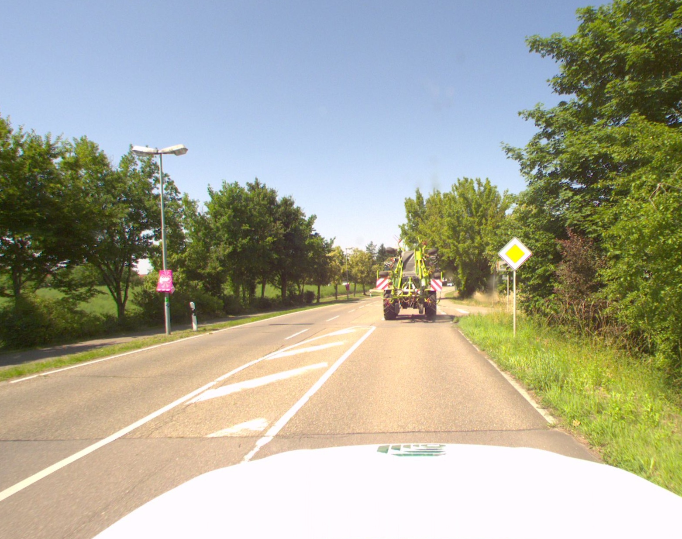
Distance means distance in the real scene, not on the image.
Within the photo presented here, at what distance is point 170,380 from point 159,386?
1.18 feet

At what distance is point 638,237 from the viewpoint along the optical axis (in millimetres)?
4139

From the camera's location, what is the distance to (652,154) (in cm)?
448

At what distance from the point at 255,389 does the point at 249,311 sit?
29.3 m

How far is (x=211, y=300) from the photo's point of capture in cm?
2809

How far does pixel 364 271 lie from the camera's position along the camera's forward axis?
77081mm

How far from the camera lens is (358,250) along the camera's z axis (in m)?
78.2

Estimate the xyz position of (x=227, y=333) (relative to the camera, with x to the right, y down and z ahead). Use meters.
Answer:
(-3.76, 2.18, 15.30)

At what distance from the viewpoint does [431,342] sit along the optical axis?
1101 centimetres

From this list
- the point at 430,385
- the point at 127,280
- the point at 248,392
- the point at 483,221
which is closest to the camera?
the point at 430,385

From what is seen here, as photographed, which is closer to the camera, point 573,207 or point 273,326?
point 573,207

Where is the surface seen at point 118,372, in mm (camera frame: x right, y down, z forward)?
(-3985, 1886, 8448)

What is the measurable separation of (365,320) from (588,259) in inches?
466

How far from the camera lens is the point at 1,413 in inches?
238

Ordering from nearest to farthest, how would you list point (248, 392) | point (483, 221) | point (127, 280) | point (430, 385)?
1. point (430, 385)
2. point (248, 392)
3. point (127, 280)
4. point (483, 221)

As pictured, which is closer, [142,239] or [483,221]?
[142,239]

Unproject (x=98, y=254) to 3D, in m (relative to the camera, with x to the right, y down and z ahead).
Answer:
(-10.05, -0.57, 19.82)

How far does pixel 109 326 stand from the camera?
1986 cm

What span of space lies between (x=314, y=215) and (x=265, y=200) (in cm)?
1054

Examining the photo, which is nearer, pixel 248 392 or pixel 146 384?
pixel 248 392

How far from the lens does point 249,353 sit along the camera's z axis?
10.3m

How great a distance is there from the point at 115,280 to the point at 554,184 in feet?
73.1

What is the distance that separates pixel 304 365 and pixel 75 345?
12385 millimetres
